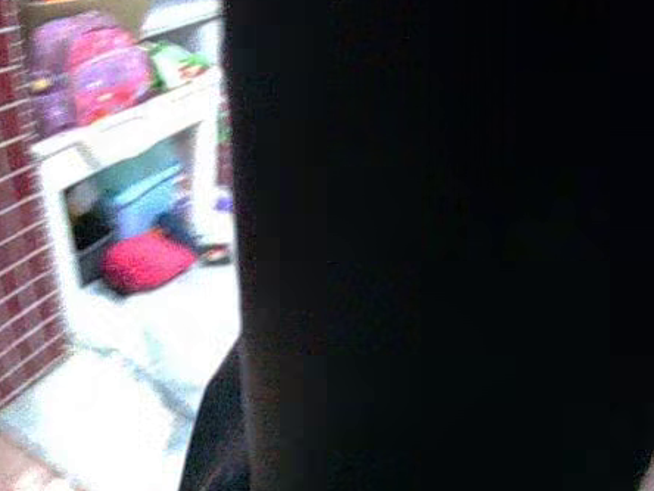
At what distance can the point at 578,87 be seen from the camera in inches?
2.04

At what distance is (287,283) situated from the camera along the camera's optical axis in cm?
6.5

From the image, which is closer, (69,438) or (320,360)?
(320,360)

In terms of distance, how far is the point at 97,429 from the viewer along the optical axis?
100.0cm

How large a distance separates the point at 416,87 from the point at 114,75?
1015 mm

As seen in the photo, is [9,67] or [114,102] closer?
[9,67]

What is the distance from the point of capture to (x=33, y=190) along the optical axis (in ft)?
2.782

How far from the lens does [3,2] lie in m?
0.689

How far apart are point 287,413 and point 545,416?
0.029m

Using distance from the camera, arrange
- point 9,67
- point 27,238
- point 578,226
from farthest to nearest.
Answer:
point 27,238
point 9,67
point 578,226

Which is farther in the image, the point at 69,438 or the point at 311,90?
the point at 69,438

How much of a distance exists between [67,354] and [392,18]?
3.700 feet

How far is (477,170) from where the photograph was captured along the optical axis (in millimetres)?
54

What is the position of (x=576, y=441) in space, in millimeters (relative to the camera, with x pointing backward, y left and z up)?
(-64, -27, -21)

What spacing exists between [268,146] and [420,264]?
19mm

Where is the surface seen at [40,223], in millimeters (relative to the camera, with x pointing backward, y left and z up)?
(-883, 425, 33)

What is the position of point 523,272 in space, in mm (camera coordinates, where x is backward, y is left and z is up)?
(-57, -19, -3)

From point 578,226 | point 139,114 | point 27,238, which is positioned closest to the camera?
point 578,226

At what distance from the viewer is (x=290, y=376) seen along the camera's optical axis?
0.069m

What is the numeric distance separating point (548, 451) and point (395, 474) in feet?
0.057

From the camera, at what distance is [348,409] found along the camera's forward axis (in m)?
0.069

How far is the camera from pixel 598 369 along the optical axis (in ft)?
0.198
